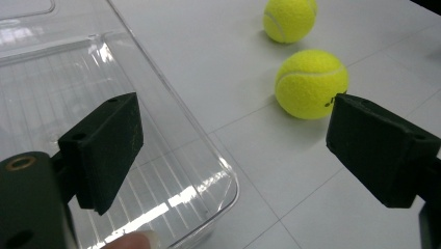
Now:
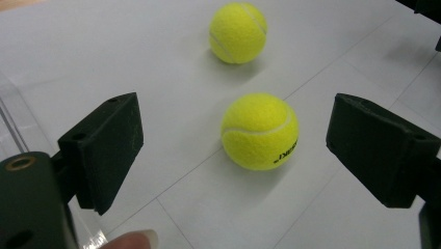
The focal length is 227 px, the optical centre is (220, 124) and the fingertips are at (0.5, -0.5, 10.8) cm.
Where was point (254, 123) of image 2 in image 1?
[311, 66]
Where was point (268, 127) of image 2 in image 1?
[324, 69]
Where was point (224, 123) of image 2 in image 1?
[280, 72]
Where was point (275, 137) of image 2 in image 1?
[329, 79]
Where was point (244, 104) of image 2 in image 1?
[301, 54]
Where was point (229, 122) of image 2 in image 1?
[286, 69]
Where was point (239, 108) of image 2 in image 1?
[297, 57]
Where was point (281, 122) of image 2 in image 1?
[335, 68]
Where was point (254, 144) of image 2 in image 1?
[310, 84]
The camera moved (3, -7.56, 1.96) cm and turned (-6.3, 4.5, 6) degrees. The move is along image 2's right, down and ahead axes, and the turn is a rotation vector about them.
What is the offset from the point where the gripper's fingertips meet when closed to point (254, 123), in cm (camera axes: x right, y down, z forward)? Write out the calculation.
In image 1: (311, 66)
Lens distortion: small
Corrected for the turn = (311, 66) rotated by (6.3, -4.5, -6) degrees = (286, 32)
Shift in y = 32 - 123 = -91 px
Pixels from centre = 32 - 124 = -92 px
Depth = (focal length · move down - pixels from centre · move ahead) / shift = (227 · (-7.56) - (-92) · 1.96) / (-91) = (-1716.12 - (-180.32)) / (-91) = -1535.8 / (-91) = 16.9 cm
Right of the camera = (x - centre x) · depth / focal length = (254 - 220) · 16.9 / 227 = 2.5 cm
Down from the camera = (y - centre y) · depth / focal length = (123 - 124) · 16.9 / 227 = -0.1 cm
From the fingertips = (right, down, depth) - fingertips = (2.5, -0.1, 16.9) - (0.5, -0.5, 10.8) = (2.0, 0.4, 6.1) cm
Is that point where the fingertips would close? no
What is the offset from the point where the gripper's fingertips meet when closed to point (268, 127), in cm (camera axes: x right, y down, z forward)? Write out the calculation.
In image 1: (324, 69)
Lens distortion: small
Corrected for the turn = (324, 69) rotated by (6.3, -4.5, -6) degrees = (299, 34)
Shift in y = 34 - 127 = -93 px
Pixels from centre = 34 - 124 = -90 px
Depth = (focal length · move down - pixels from centre · move ahead) / shift = (227 · (-7.56) - (-90) · 1.96) / (-93) = (-1716.12 - (-176.4)) / (-93) = -1539.72 / (-93) = 16.6 cm
Right of the camera = (x - centre x) · depth / focal length = (268 - 220) · 16.6 / 227 = 3.5 cm
Down from the camera = (y - centre y) · depth / focal length = (127 - 124) · 16.6 / 227 = 0.2 cm
From the fingertips = (right, down, depth) - fingertips = (3.5, 0.2, 16.6) - (0.5, -0.5, 10.8) = (3.0, 0.7, 5.8) cm
Is that point where the fingertips would close? no
